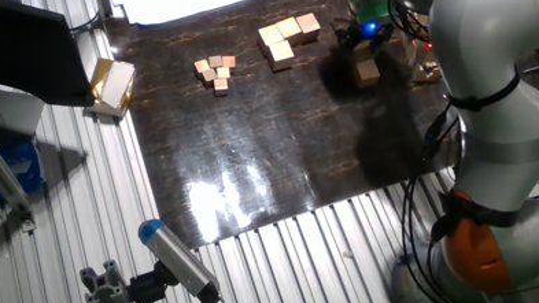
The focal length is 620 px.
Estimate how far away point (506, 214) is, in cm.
93.1
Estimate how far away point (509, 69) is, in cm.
86.8
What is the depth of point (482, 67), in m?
0.855
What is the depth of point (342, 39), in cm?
144.4
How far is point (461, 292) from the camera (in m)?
0.983
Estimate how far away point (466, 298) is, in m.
0.984
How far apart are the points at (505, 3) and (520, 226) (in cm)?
34.8
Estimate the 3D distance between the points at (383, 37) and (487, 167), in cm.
62.4
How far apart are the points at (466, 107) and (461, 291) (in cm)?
29.7
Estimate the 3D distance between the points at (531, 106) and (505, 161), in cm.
8.9
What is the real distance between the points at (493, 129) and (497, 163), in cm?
5.5
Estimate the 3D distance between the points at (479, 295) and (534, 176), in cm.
20.9
